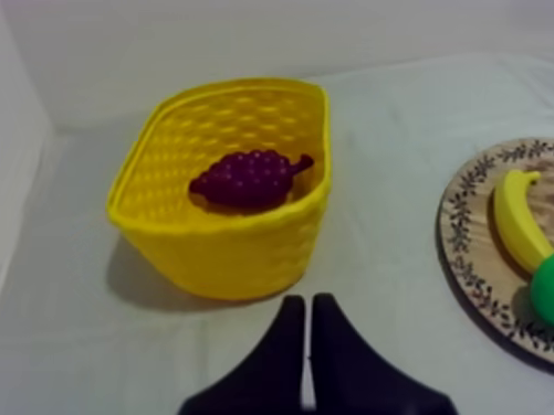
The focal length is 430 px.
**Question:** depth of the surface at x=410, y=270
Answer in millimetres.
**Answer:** approximately 387 mm

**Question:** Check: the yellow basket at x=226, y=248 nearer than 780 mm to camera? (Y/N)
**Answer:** Y

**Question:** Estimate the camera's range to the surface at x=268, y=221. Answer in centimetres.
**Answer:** approximately 30.4 cm

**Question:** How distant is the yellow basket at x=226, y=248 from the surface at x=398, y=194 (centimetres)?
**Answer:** approximately 22.9 cm

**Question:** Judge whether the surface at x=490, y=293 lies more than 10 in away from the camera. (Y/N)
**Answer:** Y

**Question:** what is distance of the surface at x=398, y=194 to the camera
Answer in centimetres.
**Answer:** approximately 46.2 cm

